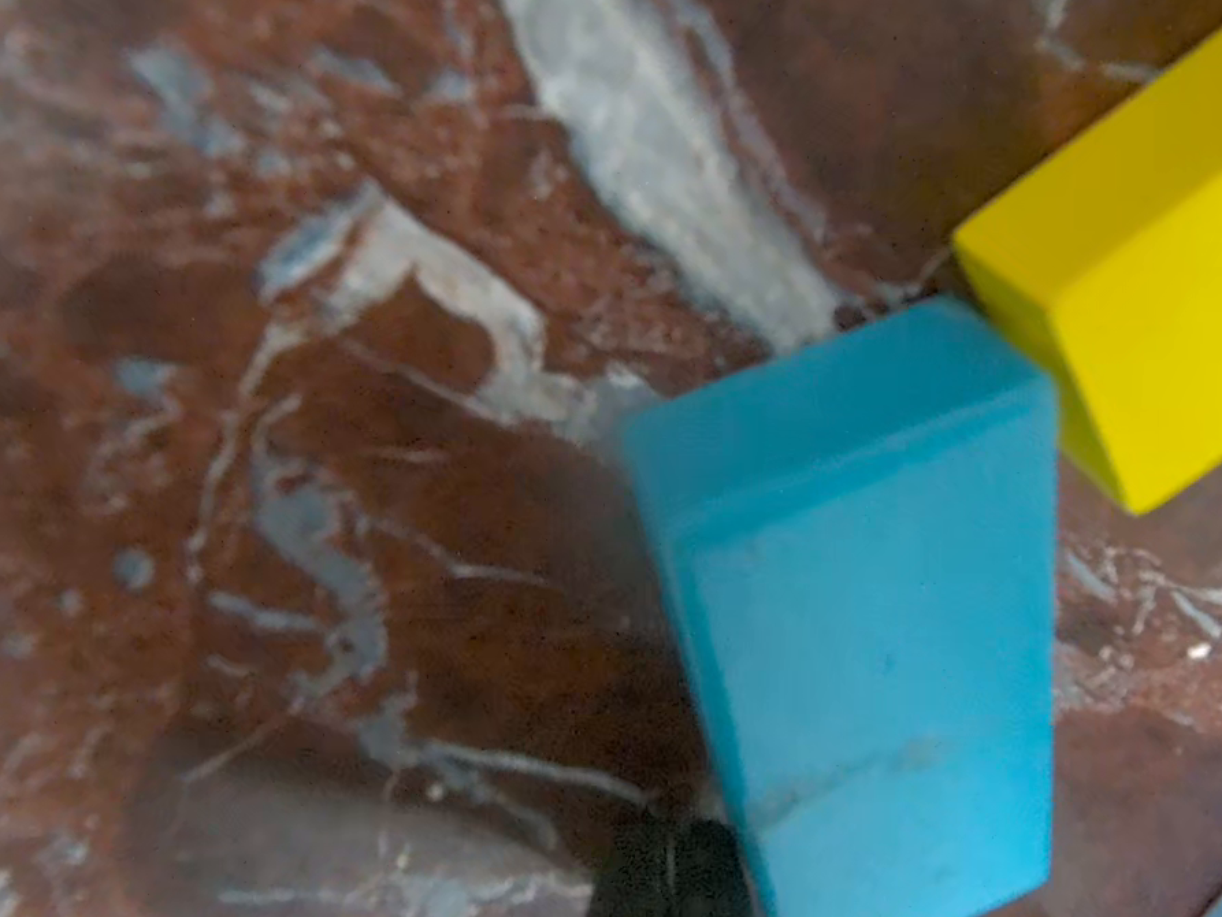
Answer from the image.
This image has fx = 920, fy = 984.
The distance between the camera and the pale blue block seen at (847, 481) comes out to 2.5 inches.
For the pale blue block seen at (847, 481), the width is 1.2 inches.
